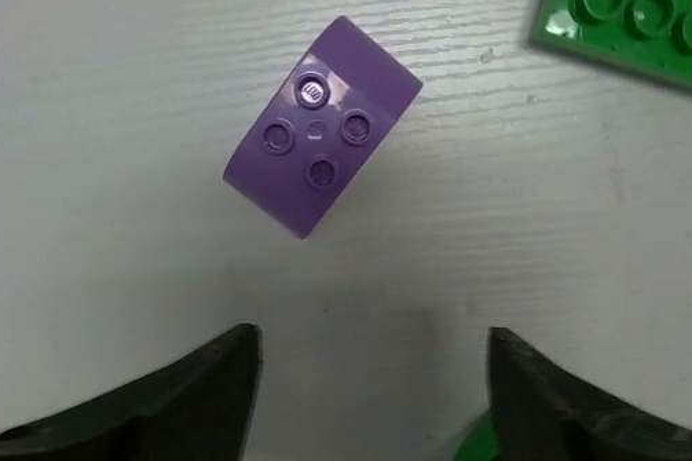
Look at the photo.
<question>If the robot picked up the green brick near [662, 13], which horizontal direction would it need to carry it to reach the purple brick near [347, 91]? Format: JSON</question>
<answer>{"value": "left"}</answer>
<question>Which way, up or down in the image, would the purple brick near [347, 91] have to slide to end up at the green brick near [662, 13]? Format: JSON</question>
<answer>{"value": "up"}</answer>
